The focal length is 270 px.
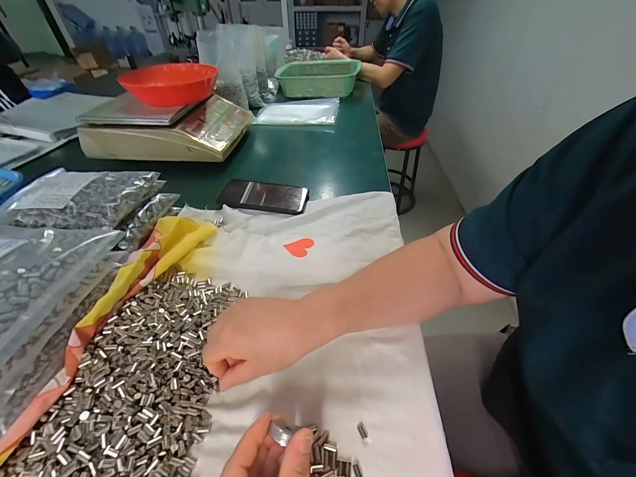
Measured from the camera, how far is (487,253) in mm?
271

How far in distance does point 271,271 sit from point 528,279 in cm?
29.2

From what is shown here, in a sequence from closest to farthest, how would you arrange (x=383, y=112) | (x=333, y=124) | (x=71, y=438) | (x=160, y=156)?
(x=71, y=438)
(x=160, y=156)
(x=333, y=124)
(x=383, y=112)

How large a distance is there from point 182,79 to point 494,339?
0.857 metres

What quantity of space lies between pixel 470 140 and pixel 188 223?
69.21 inches

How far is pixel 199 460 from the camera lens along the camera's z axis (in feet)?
0.775

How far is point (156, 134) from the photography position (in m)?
0.574

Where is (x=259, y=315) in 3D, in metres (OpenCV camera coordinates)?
(-0.055, 0.073, 0.255)

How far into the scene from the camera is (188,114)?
0.613 m

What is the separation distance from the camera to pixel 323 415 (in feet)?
0.847

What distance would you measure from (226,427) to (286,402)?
0.193ft

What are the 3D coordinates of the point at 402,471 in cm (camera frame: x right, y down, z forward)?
(7.1, 19.6, 22.9)

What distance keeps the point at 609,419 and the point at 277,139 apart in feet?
2.613

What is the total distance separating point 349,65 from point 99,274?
0.937 metres

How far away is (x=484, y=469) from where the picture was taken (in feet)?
1.273

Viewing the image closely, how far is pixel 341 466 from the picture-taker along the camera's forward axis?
23.0cm

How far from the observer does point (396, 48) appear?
3.296 feet

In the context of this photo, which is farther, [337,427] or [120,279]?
[120,279]

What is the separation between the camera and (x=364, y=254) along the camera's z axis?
16.09 inches

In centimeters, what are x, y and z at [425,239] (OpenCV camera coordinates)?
(13.4, 0.1, 33.8)

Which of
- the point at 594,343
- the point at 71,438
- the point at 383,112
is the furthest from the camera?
the point at 383,112

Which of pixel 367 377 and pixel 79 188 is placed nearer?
pixel 367 377
